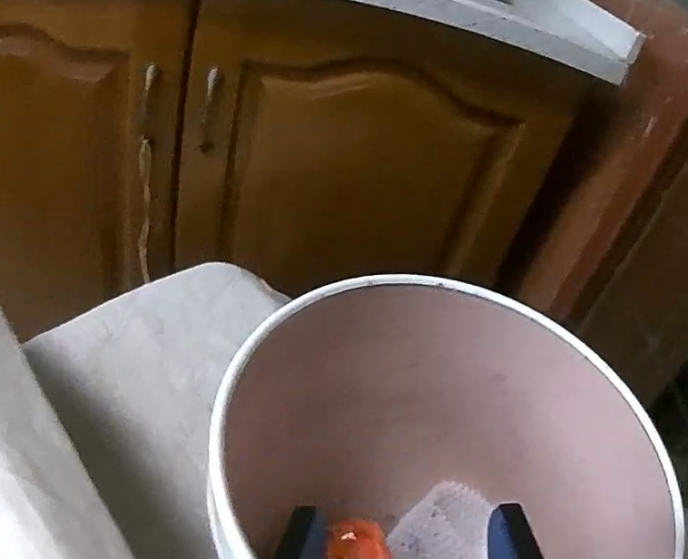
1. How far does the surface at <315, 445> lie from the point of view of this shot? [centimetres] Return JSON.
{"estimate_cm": 31.1}
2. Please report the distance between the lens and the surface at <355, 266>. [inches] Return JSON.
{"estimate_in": 30.4}
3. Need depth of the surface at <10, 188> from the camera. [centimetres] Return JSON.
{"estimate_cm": 65.1}
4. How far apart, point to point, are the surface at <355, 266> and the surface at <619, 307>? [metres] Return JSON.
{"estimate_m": 0.357}
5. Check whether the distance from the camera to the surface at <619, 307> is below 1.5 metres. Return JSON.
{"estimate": true}
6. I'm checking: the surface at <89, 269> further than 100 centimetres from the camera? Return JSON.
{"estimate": false}
